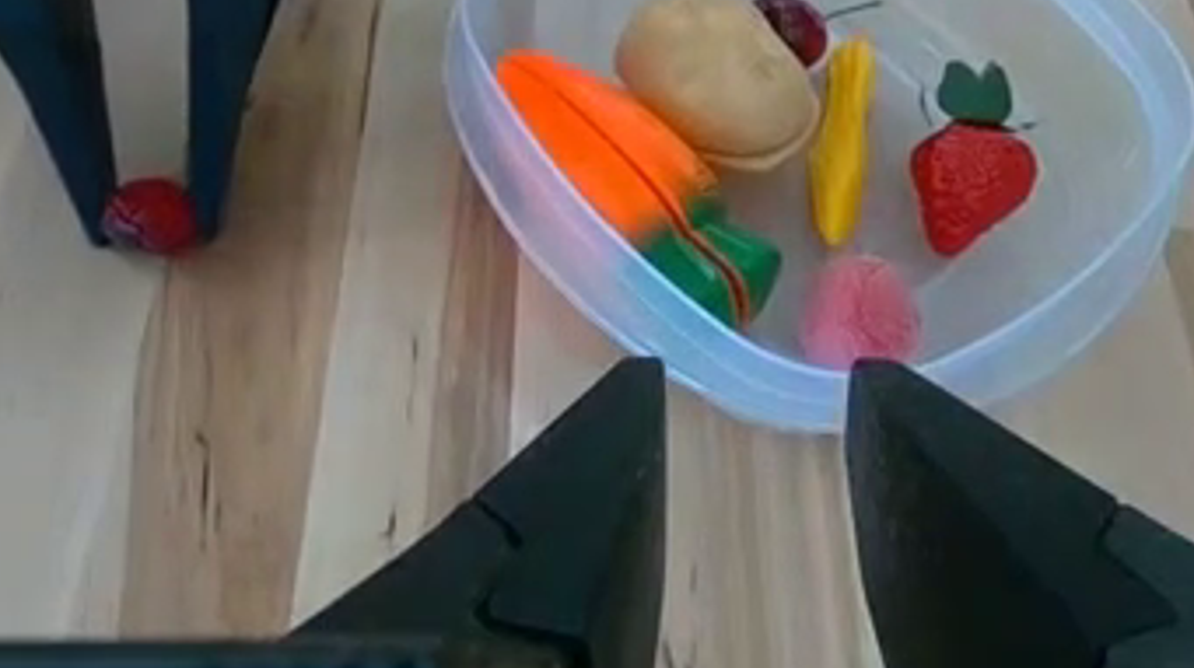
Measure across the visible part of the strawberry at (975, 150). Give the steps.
Actual size ≈ 3.0 cm
Edges: (913, 175), (1017, 134)
Size in pixels = √((1017 − 913)² + (175 − 134)²) = 112 px
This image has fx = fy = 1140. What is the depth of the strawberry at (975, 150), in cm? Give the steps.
Depth = focal length × actual size / size in pixels = 1140 × 3.0 / 112 = 30.5 cm
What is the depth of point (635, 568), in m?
0.079
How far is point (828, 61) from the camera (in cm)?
33.0
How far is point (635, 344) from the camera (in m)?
0.274
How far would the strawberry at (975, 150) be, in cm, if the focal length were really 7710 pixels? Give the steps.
Depth = focal length × actual size / size in pixels = 7710 × 3.0 / 112 = 206.5 cm
